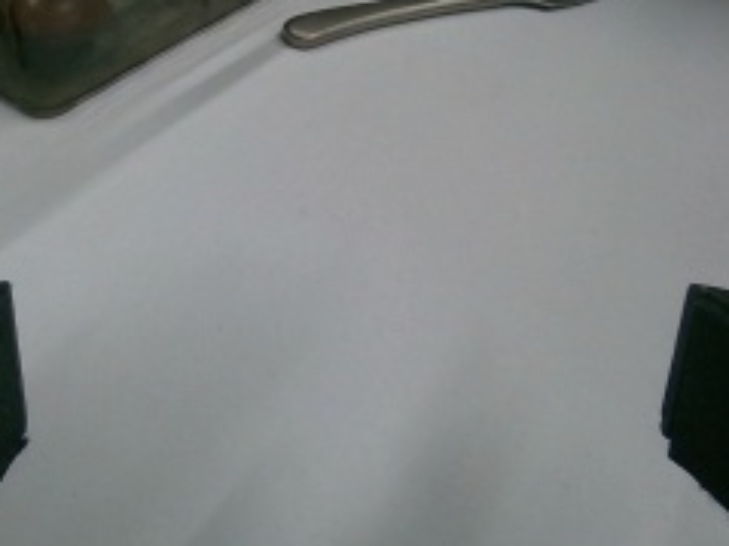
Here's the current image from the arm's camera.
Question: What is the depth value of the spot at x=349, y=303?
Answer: That's 18.2 cm.

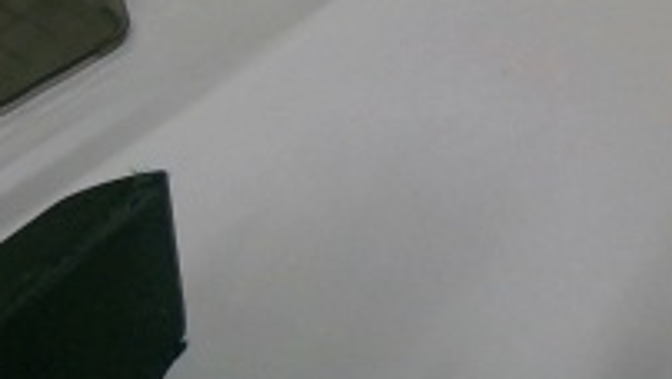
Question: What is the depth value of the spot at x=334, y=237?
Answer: That's 16.8 cm.

